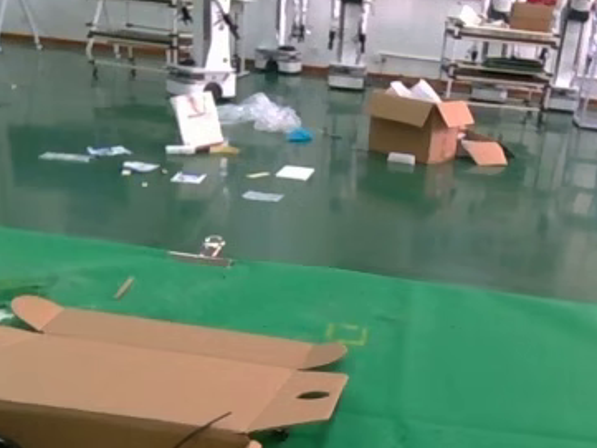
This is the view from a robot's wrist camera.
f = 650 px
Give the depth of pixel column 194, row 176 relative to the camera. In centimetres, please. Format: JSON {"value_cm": 382.4}
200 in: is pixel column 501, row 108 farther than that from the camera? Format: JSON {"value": true}
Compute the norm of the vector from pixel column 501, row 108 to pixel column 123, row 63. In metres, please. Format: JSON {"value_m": 3.698}
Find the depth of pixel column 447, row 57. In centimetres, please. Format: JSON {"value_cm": 641.6}
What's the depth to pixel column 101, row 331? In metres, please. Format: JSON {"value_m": 0.604}
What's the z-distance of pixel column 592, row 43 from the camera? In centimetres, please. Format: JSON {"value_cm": 594.3}
